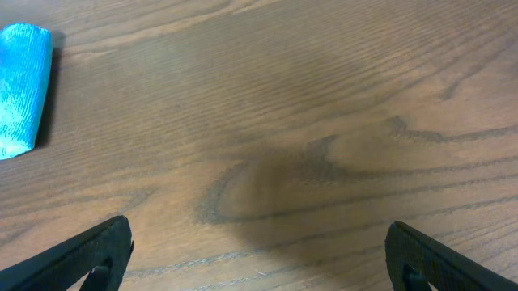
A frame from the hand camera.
Prompt: Need depth of the blue cloth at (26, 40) from the camera. Round it. Write numbers in words.
Response: twenty-eight centimetres

Prompt: Is the target, the blue cloth, left or right of where the fingers are?
Response: left

Prompt: how much up/down does the arm need to go, in the gripper's own frame, to face the blue cloth straight on
Round it. Write numbers in words.
Response: up: six centimetres

